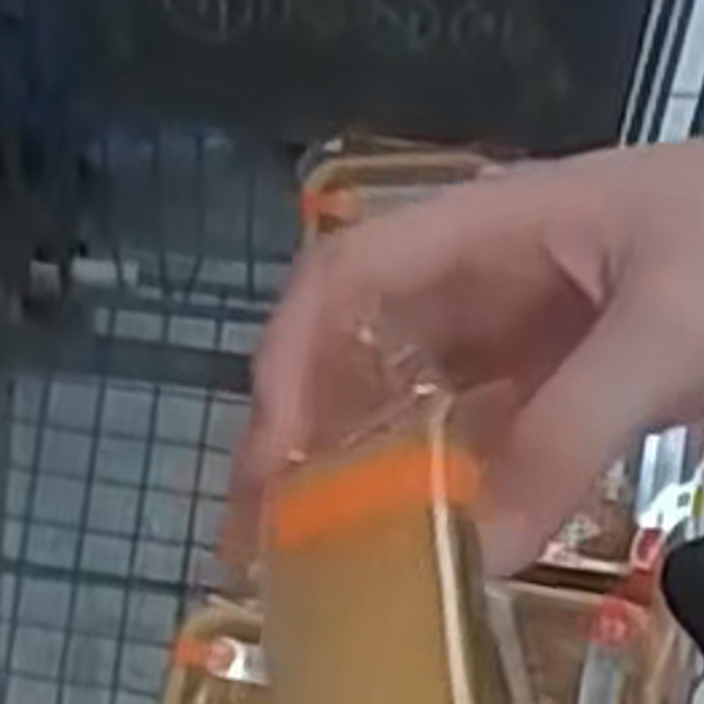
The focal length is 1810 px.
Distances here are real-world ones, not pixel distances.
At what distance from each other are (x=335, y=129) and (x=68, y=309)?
0.701 feet

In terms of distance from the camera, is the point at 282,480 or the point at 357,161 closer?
the point at 282,480

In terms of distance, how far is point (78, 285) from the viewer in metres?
0.980

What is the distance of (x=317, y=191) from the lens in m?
0.845

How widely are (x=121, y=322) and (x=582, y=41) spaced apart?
12.35 inches

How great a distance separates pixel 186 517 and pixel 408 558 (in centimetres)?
66.1

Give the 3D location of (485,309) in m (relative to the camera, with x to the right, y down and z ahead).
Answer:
(0.026, -0.008, 0.359)

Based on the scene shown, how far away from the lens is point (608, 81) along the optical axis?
32.43 inches

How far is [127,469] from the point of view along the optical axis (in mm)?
961

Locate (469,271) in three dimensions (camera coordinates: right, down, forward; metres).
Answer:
(0.022, -0.015, 0.346)

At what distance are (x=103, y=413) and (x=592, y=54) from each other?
332mm

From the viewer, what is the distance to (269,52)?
807 mm

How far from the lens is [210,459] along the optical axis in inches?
38.18

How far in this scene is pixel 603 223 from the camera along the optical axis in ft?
1.108

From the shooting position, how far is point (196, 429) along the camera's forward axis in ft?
3.187

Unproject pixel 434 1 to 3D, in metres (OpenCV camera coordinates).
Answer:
(0.035, -0.147, 0.778)

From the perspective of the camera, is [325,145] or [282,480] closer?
[282,480]

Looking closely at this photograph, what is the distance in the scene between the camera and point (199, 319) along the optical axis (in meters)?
0.986

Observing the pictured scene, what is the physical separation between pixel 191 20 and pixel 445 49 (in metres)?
0.111

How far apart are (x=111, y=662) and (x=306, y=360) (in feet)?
2.072
